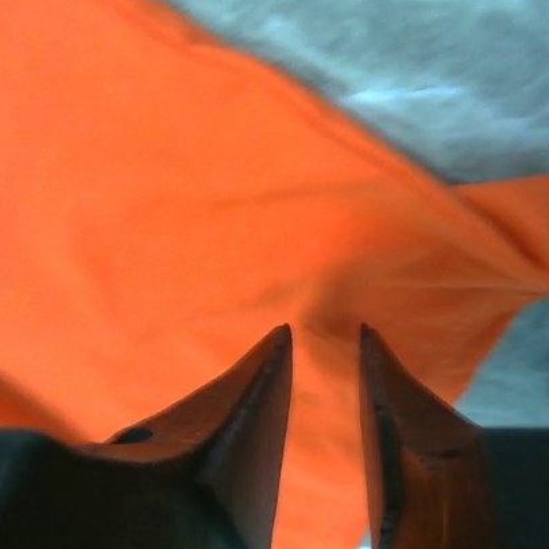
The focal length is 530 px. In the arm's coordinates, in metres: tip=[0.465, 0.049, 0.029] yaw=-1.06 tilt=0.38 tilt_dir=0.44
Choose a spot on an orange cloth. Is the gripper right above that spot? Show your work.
Orange cloth: pixel (130, 198)
Spot straight below the gripper: (323, 320)
Offset right in the picture ≈ -0.051 m
Offset up in the picture ≈ 0.038 m
Picture right, in the arm's axes = (cos(yaw), sin(yaw)) = (cos(-1.06), sin(-1.06)) = (0.489, -0.872)
Picture up, in the arm's axes = (-sin(yaw), cos(yaw)) = (0.872, 0.489)
Move = offset right × picture right + offset up × picture up = -0.051 × (0.489, -0.872) + 0.038 × (0.872, 0.489) = (0.008, 0.063) m
Goal = tip + move = (0.465, 0.049) + (0.008, 0.063) = (0.473, 0.112) m
Distance to move = √(0.008² + 0.063²) = 0.064 m
Lined up (within 0.02 m)? 0.064 ≥ 0.02, so no
